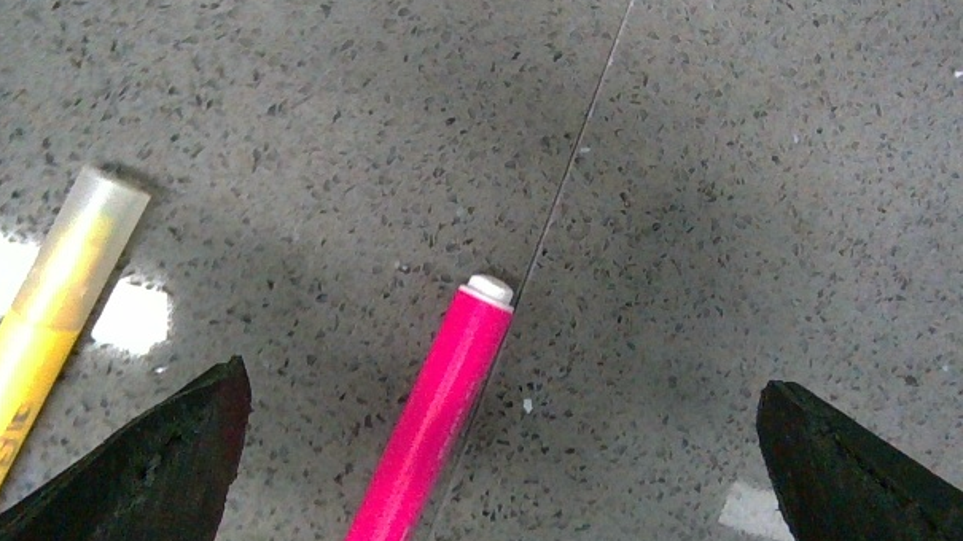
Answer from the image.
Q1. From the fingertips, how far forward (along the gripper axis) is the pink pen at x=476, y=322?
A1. 4.9 centimetres

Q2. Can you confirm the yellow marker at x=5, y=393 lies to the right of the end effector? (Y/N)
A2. N

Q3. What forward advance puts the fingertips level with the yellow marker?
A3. 2.2 centimetres

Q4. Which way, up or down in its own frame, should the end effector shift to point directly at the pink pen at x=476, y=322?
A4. Down

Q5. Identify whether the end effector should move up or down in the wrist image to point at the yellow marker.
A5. Down

